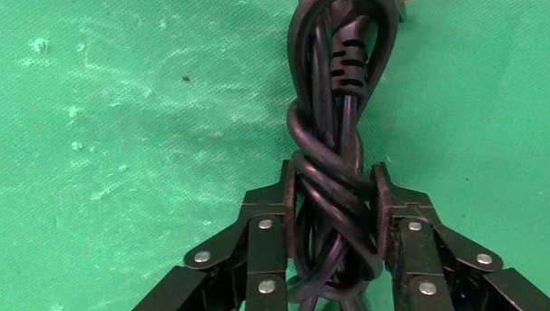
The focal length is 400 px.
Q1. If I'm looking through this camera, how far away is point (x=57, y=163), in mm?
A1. 182 mm

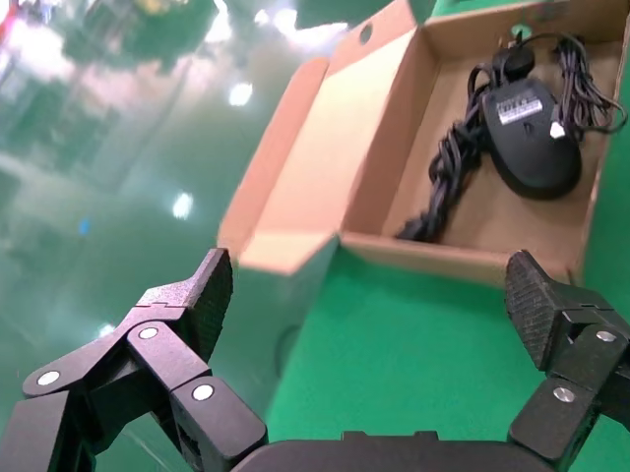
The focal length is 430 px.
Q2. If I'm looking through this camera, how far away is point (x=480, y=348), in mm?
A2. 285 mm

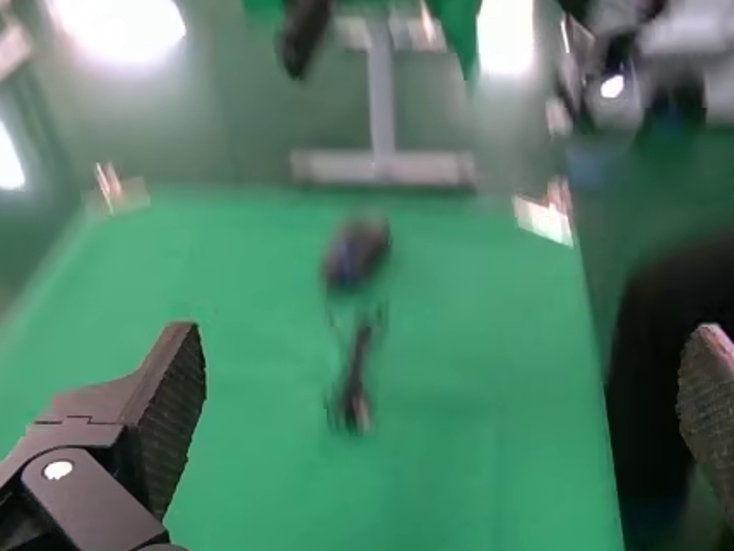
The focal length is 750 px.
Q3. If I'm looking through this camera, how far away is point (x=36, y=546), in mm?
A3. 99 mm

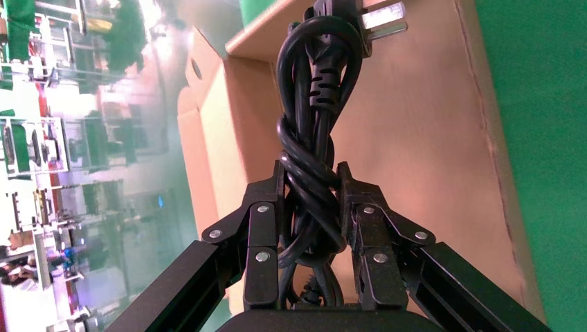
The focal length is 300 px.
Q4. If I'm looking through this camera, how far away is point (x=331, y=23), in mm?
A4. 131 mm

